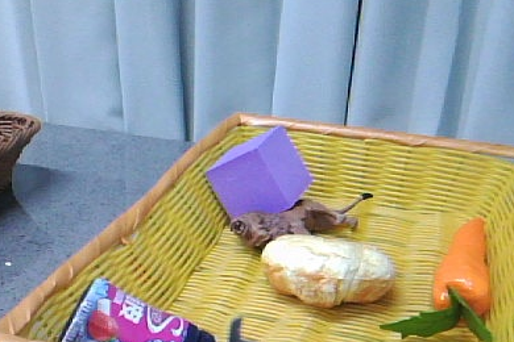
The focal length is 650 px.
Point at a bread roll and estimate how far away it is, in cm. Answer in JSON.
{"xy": [327, 270], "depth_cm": 44.8}
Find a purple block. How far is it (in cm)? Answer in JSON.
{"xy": [256, 172], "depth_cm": 53.6}
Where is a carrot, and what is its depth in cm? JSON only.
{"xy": [463, 265], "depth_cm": 46.4}
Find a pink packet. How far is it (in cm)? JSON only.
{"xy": [135, 328], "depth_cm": 35.7}
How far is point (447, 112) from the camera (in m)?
0.723
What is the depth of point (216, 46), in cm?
76.0
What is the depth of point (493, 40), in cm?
66.2
